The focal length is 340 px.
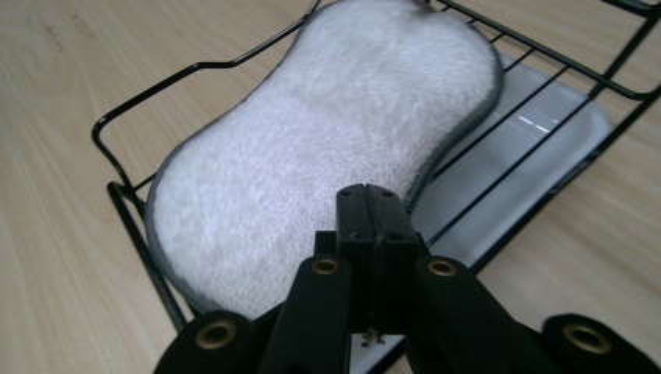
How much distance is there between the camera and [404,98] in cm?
13.7

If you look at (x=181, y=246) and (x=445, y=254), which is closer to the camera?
(x=181, y=246)

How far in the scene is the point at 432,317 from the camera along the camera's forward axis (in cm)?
5.9

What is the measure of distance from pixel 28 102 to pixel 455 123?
30.2cm

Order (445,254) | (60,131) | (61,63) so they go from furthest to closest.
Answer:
(61,63) > (60,131) > (445,254)

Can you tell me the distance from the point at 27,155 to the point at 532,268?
0.303 m

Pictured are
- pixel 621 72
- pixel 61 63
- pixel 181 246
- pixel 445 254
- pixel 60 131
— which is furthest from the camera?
pixel 61 63

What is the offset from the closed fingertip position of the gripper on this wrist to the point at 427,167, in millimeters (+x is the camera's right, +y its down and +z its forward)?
(24, -13, 1)

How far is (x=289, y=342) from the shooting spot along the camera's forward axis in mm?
50

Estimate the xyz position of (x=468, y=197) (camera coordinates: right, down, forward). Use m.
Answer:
(0.066, 0.005, 0.161)

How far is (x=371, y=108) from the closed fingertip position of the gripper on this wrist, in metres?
0.045

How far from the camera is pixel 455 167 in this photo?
0.170 m

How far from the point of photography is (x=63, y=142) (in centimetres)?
22.4

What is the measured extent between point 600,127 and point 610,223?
49 millimetres

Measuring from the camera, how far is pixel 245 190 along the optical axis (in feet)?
0.398

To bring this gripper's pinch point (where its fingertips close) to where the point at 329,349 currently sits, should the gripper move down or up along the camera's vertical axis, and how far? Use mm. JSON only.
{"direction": "down", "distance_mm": 17}

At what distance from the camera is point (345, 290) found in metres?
0.061

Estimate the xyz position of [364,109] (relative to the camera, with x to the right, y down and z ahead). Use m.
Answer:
(0.014, -0.031, 0.138)

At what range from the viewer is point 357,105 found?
140mm

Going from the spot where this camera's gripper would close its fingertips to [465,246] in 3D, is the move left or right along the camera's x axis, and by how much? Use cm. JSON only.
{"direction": "right", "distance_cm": 5.2}

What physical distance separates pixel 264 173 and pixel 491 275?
0.105 m

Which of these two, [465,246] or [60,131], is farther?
[60,131]

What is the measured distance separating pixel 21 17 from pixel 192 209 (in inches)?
13.44

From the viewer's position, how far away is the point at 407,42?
5.83 inches

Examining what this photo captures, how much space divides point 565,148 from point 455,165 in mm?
52

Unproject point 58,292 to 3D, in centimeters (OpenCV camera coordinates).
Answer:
(-13.8, 5.4, 17.1)

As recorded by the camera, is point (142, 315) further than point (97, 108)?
No
